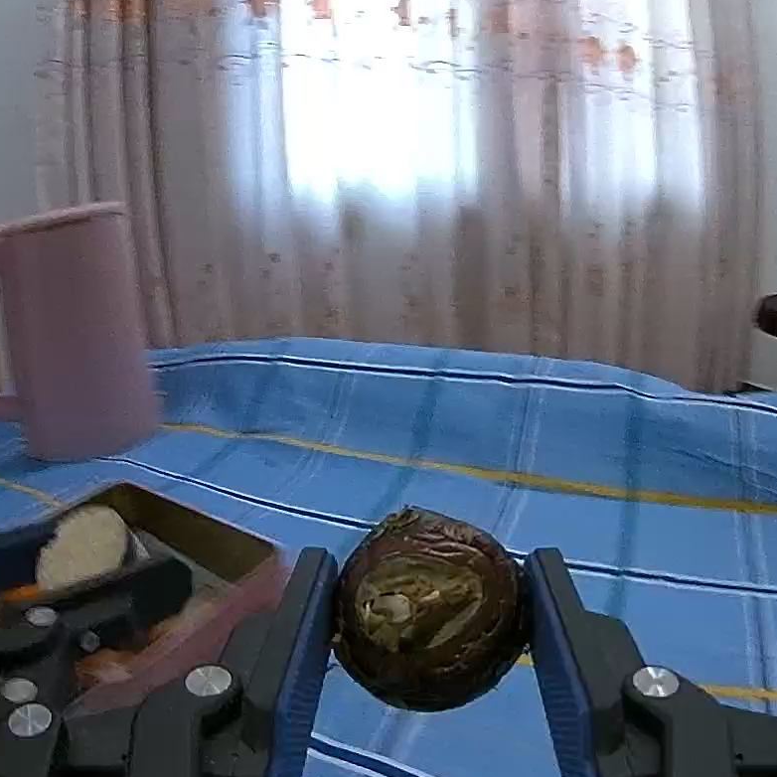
<question>If the dark brown round fruit @ (431, 603) and the pink kettle were lined up directly in front of the lens without changing how far each is from it, which would be at least partly hidden, the dark brown round fruit @ (431, 603) or the pink kettle?
(A) the pink kettle
(B) the dark brown round fruit</question>
<answer>(A)</answer>
<question>Compared with the spot now at the image centre, does the pink kettle slip out of the picture later or earlier when the camera turns left?
(A) earlier
(B) later</question>
<answer>(B)</answer>
<question>If a camera held a short fixed distance away must tile images to capture a whole object, which of the pink kettle or the dark brown round fruit @ (431, 603) would need fewer tiles?
(A) the dark brown round fruit
(B) the pink kettle</question>
<answer>(A)</answer>
<question>If a gripper is opened to exactly fit the dark brown round fruit @ (431, 603) and then used on the pink kettle, would the opening be too wide or too narrow?
(A) too wide
(B) too narrow</question>
<answer>(B)</answer>
<question>In a camera coordinate system whose z axis points into the scene, would the pink kettle sit at a higher z than the dark brown round fruit @ (431, 603)?
(A) no
(B) yes</question>
<answer>(B)</answer>
<question>Seen by the camera, which item is not farther right, the pink kettle or the dark brown round fruit @ (431, 603)?
(A) the dark brown round fruit
(B) the pink kettle</question>
<answer>(B)</answer>
